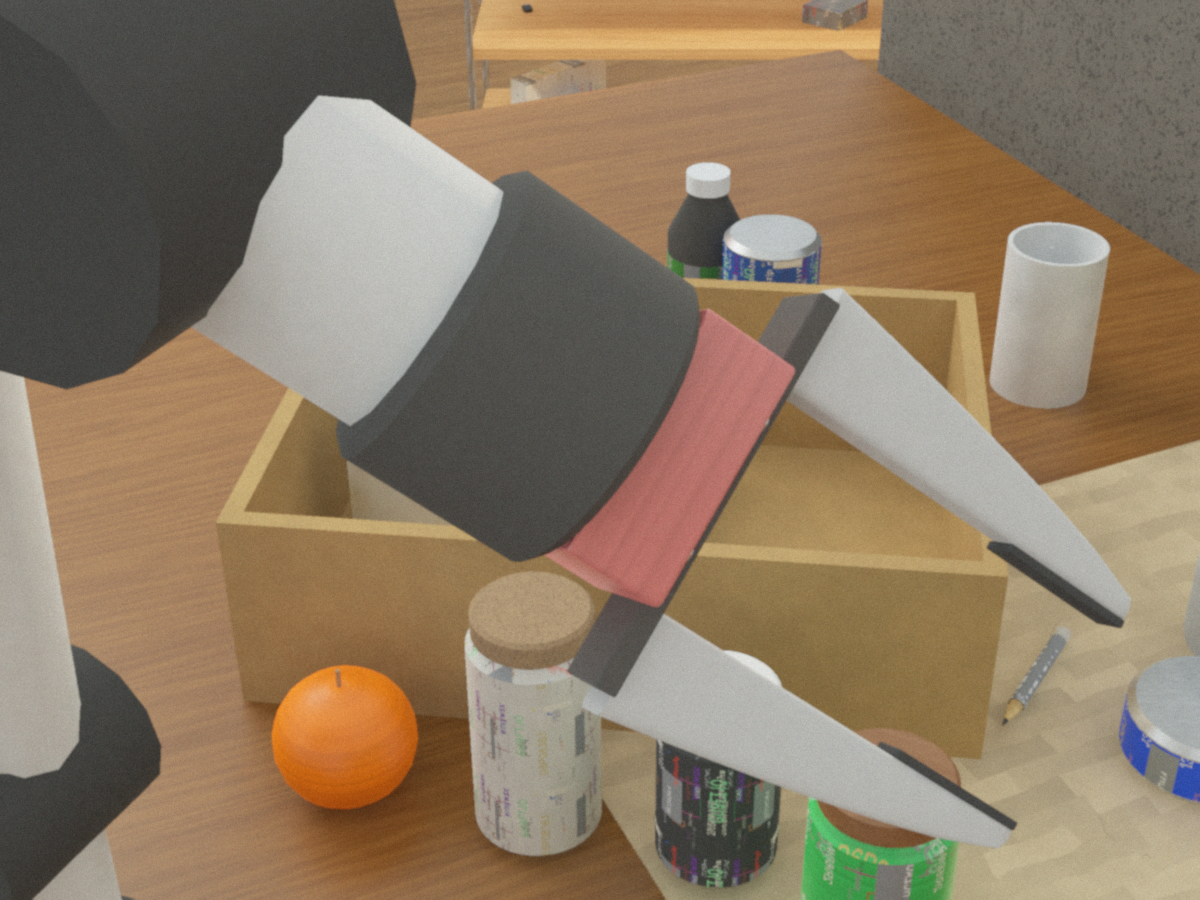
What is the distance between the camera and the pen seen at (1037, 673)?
95.3 cm
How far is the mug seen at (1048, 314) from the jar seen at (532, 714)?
54.2 cm
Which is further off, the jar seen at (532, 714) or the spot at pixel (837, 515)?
the spot at pixel (837, 515)
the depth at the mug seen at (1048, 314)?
116.7 cm
